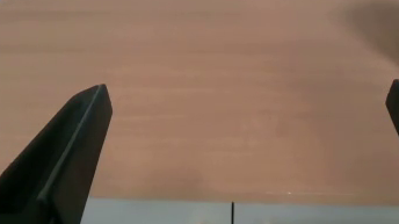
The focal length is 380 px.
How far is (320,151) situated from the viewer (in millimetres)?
403

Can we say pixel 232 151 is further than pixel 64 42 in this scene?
No

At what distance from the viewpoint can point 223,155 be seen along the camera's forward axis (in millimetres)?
406

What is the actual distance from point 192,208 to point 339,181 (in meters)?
0.149

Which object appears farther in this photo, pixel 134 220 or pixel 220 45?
pixel 220 45

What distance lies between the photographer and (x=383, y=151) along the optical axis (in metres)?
0.399

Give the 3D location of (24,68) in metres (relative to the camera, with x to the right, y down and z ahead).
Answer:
(-0.241, -0.059, 0.538)

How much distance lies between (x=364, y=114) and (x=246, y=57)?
7.18 inches

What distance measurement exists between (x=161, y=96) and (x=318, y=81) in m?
0.205

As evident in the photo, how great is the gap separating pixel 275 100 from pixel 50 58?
32.3 cm

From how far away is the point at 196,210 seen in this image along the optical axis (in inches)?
15.07

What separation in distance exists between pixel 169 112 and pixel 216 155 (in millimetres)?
88

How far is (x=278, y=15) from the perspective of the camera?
63.5cm

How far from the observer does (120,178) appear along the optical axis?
0.387 meters

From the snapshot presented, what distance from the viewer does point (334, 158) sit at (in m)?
0.395

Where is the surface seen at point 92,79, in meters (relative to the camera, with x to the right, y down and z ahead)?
(-0.141, -0.043, 0.512)

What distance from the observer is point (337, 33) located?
23.04 inches

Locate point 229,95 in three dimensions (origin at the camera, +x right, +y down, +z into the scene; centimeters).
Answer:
(3.8, -2.0, 48.0)

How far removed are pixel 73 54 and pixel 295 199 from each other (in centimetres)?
37.9

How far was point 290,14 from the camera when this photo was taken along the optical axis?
25.09 inches

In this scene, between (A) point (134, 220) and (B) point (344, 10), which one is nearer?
(A) point (134, 220)
